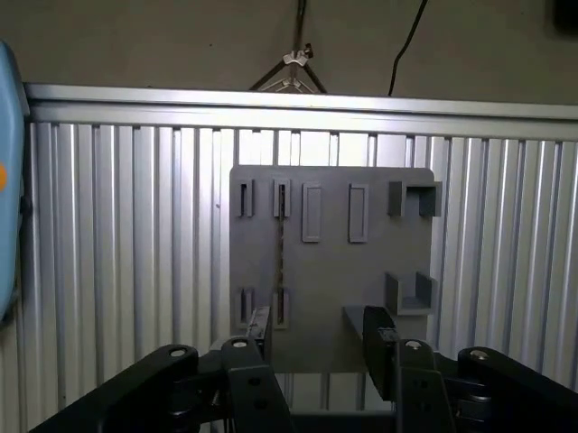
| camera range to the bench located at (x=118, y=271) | 14.3 in. |
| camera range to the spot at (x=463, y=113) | 14.4 in. |
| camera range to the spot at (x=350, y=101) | 14.1 in. |
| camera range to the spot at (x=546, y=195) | 14.7 in. |
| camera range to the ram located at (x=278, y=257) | 14.2 in. |
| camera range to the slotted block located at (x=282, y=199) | 13.3 in. |
